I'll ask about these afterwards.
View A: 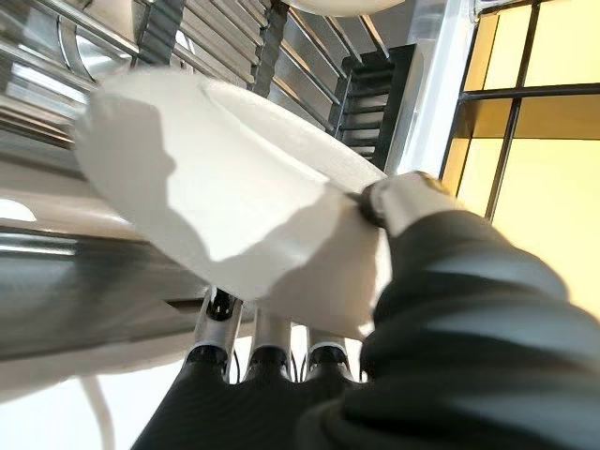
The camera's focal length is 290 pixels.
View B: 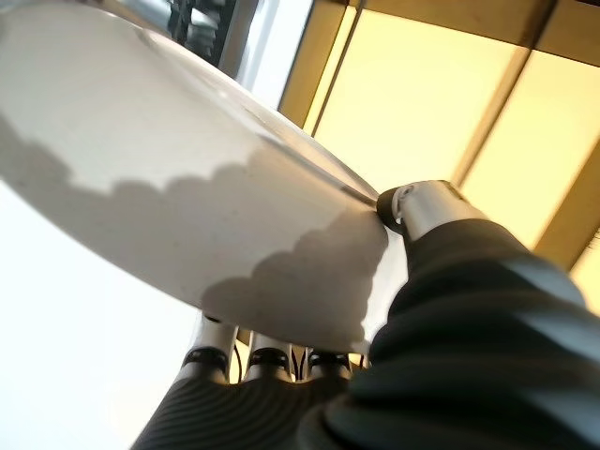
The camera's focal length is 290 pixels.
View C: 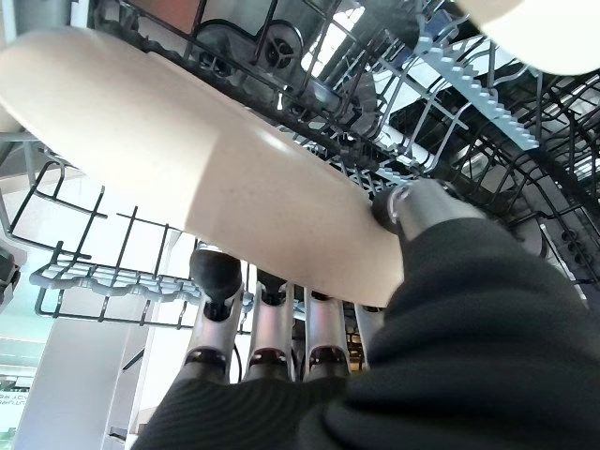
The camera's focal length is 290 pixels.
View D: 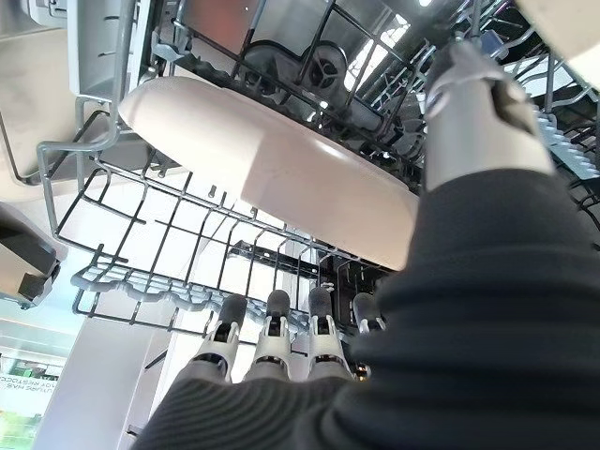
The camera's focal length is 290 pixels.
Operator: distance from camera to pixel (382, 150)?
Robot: The distance from the camera to pixel (382, 150) is 9.1 inches.
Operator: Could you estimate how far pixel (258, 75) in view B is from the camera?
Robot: Measured from the camera, pixel (258, 75) in view B is 13.9 inches away.
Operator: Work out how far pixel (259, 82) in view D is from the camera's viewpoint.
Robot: In camera coordinates, pixel (259, 82) in view D has a depth of 7.7 inches.
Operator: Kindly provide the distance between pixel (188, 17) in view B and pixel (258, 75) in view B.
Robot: The straight-line distance between pixel (188, 17) in view B and pixel (258, 75) in view B is 3.6 inches.
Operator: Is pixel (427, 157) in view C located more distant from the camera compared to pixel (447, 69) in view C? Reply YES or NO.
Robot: YES
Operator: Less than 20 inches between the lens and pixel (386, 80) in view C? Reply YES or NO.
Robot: YES
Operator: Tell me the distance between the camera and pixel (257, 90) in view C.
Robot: The camera depth at pixel (257, 90) in view C is 8.1 inches.
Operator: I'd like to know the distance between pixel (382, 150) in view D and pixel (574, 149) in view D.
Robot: The distance separating pixel (382, 150) in view D and pixel (574, 149) in view D is roughly 4.6 inches.
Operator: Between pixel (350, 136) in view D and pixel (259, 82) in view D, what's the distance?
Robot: The segment joining pixel (350, 136) in view D and pixel (259, 82) in view D has a length of 3.0 inches.
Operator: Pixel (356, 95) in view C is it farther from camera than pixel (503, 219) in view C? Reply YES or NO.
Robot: NO
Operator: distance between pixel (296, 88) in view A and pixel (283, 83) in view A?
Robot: The 3D distance between pixel (296, 88) in view A and pixel (283, 83) in view A comes to 1.2 inches.
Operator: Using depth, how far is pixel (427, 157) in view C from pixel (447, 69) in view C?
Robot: Pixel (427, 157) in view C and pixel (447, 69) in view C are 5.4 inches apart.
